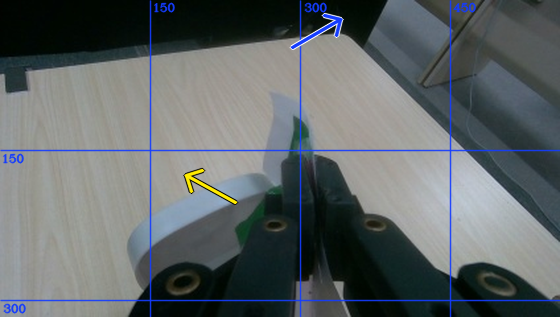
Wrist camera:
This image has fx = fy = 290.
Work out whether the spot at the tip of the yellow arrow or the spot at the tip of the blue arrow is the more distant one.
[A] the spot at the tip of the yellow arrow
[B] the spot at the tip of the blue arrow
[B]
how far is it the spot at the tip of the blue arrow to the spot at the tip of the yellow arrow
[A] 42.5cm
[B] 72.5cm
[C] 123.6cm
[C]
